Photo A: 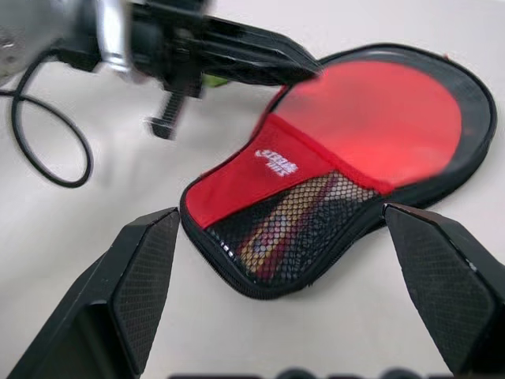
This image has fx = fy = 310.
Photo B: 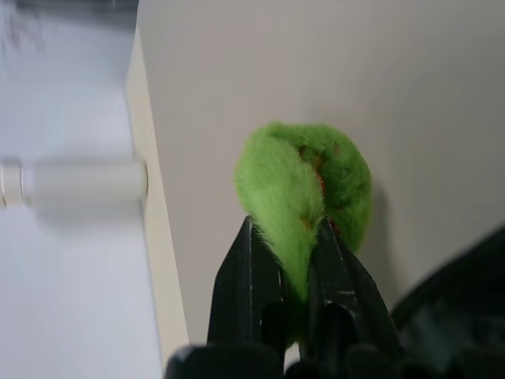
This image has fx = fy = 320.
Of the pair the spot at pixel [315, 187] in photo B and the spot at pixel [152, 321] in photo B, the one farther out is the spot at pixel [152, 321] in photo B.
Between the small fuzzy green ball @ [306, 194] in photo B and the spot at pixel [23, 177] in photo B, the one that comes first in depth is the small fuzzy green ball @ [306, 194] in photo B.
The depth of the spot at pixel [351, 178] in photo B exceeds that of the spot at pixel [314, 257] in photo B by 4 cm.
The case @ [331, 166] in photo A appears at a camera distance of 23 cm.
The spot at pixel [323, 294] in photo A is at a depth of 20 cm.
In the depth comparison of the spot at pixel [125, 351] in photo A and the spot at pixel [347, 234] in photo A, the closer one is the spot at pixel [125, 351] in photo A.
